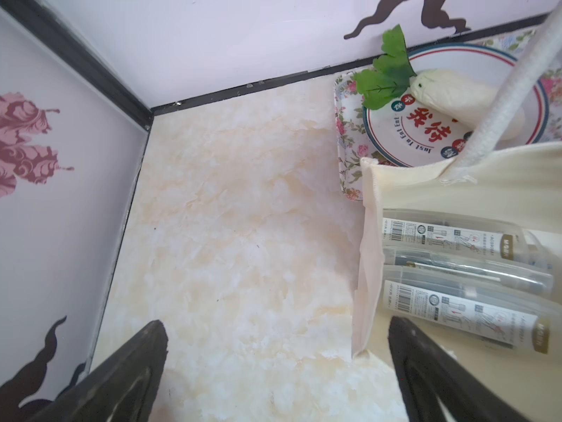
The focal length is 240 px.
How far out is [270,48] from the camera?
0.41 m

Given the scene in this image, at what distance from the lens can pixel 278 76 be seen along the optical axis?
0.46m

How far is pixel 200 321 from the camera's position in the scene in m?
0.33

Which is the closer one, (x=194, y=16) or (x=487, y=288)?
(x=487, y=288)

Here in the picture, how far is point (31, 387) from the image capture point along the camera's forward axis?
336 millimetres

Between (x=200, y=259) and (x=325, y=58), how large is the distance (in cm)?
39.7

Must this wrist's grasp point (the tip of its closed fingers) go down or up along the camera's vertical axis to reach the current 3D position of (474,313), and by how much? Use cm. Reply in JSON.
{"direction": "down", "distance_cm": 3.0}

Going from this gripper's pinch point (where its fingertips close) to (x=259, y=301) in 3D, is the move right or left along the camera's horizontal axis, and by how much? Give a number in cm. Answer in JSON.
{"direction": "left", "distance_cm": 2.6}

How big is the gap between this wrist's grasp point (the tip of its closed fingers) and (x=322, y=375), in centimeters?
22.1

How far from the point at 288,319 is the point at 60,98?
49.8 cm

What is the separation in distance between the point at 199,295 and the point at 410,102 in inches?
15.61

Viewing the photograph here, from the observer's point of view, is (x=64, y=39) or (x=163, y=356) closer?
(x=163, y=356)

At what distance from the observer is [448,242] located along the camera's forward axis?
22.2 cm

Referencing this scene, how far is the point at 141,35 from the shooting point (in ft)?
1.27

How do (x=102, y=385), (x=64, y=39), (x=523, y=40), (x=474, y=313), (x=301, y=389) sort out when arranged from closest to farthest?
(x=102, y=385)
(x=474, y=313)
(x=301, y=389)
(x=523, y=40)
(x=64, y=39)

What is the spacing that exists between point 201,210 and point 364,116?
283mm

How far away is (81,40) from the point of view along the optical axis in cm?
39.2

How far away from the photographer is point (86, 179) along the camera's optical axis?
41.9 centimetres

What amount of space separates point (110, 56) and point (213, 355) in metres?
0.51

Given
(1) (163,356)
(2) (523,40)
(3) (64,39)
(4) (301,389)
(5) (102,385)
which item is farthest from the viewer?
(3) (64,39)

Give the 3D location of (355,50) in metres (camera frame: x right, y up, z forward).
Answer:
(0.132, 0.269, 0.417)

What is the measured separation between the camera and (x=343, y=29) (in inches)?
15.23

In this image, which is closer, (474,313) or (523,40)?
(474,313)

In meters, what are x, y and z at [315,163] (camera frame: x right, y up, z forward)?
(0.052, 0.068, 0.356)

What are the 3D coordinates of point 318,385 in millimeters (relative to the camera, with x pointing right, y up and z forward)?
(41, -181, 271)

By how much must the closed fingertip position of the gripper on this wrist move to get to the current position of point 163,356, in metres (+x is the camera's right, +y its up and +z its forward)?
(-0.045, -0.008, 0.000)

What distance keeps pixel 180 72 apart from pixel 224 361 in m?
0.48
